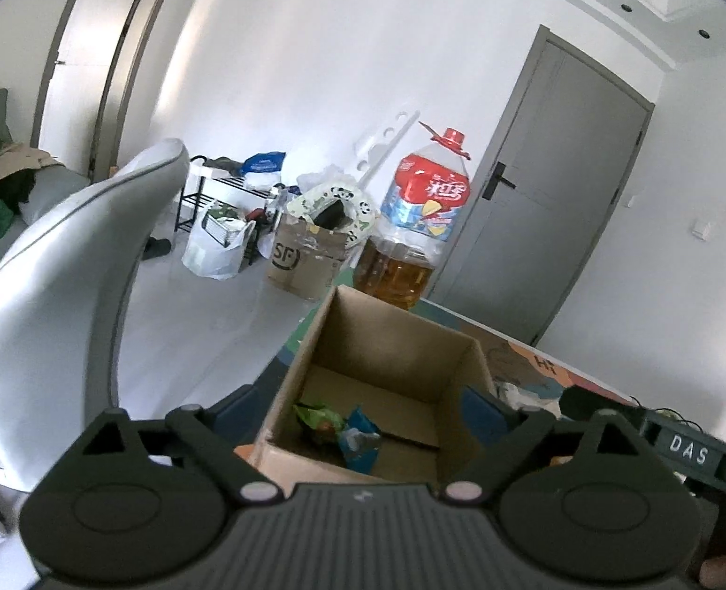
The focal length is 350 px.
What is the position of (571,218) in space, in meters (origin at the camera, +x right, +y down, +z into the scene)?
(1.224, -0.457, 1.763)

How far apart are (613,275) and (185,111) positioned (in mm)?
2801

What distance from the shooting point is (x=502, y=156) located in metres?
1.721

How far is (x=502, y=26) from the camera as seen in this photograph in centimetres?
142.4

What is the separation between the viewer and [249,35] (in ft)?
5.458

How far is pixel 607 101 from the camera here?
1.440 meters

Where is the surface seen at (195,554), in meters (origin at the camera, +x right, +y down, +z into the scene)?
(-0.026, 0.040, 0.038)

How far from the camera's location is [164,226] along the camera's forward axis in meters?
2.019

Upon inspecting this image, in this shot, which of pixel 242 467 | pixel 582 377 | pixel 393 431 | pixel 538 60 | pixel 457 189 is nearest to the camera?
pixel 242 467

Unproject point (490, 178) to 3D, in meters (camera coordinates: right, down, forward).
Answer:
(0.705, -0.651, 1.782)

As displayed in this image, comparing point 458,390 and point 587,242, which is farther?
point 587,242

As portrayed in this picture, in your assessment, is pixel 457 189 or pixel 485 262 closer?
pixel 457 189

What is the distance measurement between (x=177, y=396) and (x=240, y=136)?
1.602m

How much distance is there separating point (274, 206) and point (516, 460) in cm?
177.4

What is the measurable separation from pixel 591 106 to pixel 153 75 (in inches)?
112.25

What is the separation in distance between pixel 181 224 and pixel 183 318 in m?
0.945

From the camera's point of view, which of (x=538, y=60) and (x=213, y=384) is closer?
(x=213, y=384)

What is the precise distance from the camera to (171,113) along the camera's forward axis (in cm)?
193.5

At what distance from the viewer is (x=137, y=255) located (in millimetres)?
380

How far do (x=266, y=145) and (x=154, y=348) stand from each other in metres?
1.355

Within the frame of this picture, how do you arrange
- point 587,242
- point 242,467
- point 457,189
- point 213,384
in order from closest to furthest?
point 242,467 < point 457,189 < point 213,384 < point 587,242

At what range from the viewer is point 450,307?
2122 mm

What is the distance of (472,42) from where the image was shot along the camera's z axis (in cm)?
150.1
